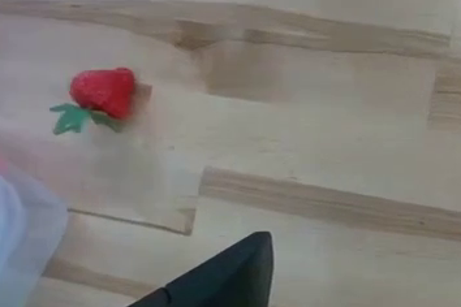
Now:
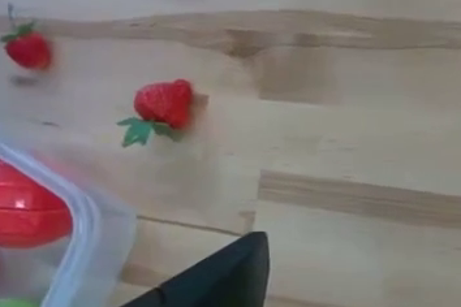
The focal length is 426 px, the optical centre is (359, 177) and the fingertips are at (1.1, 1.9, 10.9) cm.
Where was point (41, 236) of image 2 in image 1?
out of view
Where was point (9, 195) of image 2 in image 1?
out of view
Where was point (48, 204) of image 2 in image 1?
out of view
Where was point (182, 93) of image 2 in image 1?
[124, 82]
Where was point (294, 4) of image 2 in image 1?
out of view
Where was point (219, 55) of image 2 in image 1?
[165, 45]
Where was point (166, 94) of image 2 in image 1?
[106, 81]
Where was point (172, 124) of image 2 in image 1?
[111, 113]
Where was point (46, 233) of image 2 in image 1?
out of view
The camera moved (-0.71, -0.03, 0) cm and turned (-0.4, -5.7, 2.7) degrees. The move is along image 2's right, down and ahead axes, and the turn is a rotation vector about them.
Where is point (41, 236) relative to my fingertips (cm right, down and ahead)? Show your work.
In image 1: out of view, so can't triangulate
Estimated depth: about 24.7 cm
Right of the camera: about -18.7 cm
Down from the camera: about 3.4 cm
Offset = (right, down, depth) - fingertips = (-18.7, 3.4, 24.7) - (1.1, 1.9, 10.9) = (-19.8, 1.5, 13.8) cm
Between the fingers? no
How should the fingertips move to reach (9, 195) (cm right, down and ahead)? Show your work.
In image 1: out of view, so can't triangulate
Estimated depth: about 23.7 cm
Right of the camera: about -19.7 cm
Down from the camera: about 1.0 cm
Offset = (right, down, depth) - fingertips = (-19.7, 1.0, 23.7) - (1.1, 1.9, 10.9) = (-20.8, -0.9, 12.8) cm
Between the fingers? no
